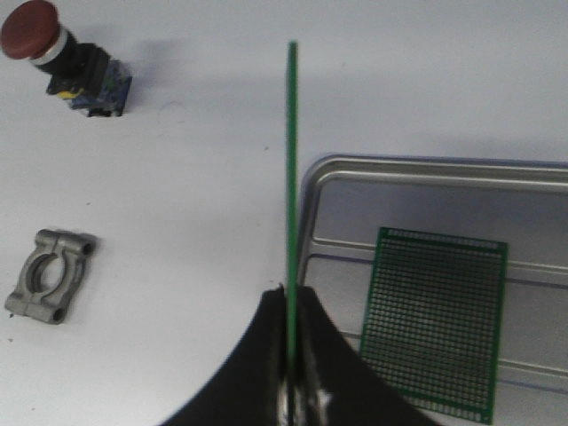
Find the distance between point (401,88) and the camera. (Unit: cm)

25.8 cm.

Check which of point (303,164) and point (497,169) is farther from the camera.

Point (303,164).

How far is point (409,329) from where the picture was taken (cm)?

21.2 cm.

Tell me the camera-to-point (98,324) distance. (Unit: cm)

26.2 cm.

